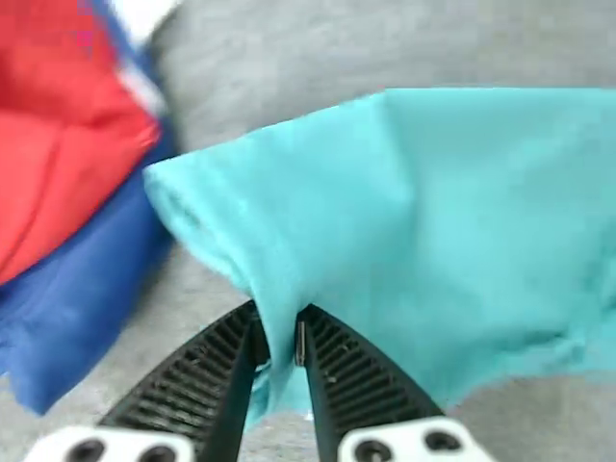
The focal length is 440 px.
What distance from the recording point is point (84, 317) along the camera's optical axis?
0.171 metres

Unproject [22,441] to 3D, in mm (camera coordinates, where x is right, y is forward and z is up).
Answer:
(-149, 237, -116)

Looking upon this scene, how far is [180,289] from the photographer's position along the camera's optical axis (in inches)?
8.28

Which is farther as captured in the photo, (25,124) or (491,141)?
(491,141)

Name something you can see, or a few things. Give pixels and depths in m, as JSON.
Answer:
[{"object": "blue shirt", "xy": [68, 289], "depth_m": 0.168}]

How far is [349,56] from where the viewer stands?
0.180 m

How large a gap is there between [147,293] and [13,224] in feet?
0.235

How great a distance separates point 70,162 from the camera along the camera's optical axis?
0.496 ft

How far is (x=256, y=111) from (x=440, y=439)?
0.147 metres

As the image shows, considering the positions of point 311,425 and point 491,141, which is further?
point 311,425

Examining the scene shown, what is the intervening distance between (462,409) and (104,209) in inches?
7.77

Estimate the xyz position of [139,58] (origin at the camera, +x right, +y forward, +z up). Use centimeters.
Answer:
(-6.2, 17.1, 6.6)

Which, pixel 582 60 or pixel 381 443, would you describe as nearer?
pixel 381 443

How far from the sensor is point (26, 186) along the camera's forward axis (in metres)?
0.149

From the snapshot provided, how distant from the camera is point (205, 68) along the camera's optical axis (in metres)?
0.182

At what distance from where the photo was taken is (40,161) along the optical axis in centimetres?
14.7

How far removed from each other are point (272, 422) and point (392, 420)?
167mm

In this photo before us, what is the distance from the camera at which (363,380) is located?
0.091 m
